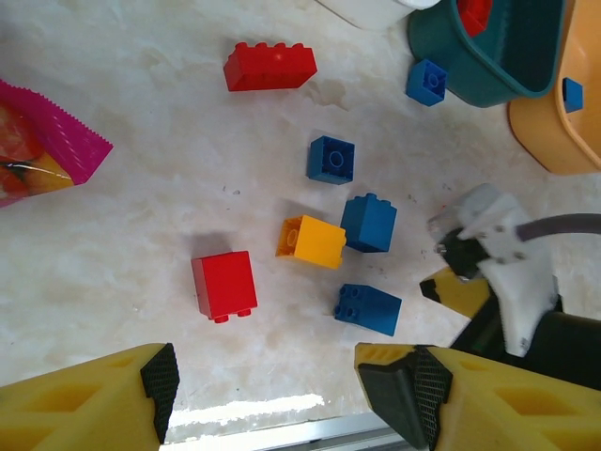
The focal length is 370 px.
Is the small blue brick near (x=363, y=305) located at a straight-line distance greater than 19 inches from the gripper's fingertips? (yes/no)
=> no
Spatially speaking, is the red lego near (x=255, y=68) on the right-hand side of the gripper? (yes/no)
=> no
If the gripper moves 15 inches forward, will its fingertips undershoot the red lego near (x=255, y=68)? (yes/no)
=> no
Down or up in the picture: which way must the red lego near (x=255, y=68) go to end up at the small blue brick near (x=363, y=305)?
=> down
